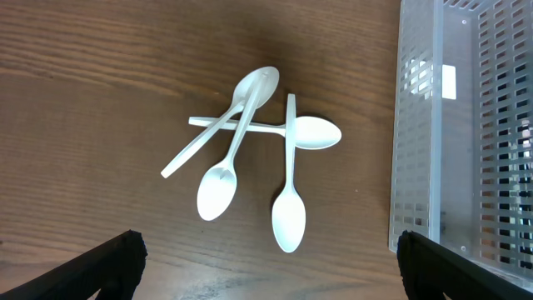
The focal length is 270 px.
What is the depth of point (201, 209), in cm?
28.3
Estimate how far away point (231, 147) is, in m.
0.290
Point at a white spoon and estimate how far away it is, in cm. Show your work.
Pixel: (287, 208)
Opposite edges: (288, 96), (288, 252)
Size in pixels = 252 - 96 = 156 px
Actual size ≈ 16.7 cm
Depth = focal length × actual size / size in pixels = 270 × 16.7 / 156 = 28.9 cm
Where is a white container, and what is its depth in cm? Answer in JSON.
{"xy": [461, 192], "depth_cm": 31.8}
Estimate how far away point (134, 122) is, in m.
0.294
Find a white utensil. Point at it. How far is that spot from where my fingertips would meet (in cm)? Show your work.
Where the fingertips would meet: pixel (265, 246), depth ≈ 9.5 cm
White utensil: pixel (241, 94), depth ≈ 30.1 cm
Ahead = object depth - fingertip depth = 30.1 - 9.5 = 20.6 cm
Right of the fingertips ≈ -2.8 cm
Down from the fingertips ≈ -9.6 cm
Total distance = √(ahead² + right² + down²) = √(20.6² + (-2.8)² + (-9.6)²) = 22.9 cm
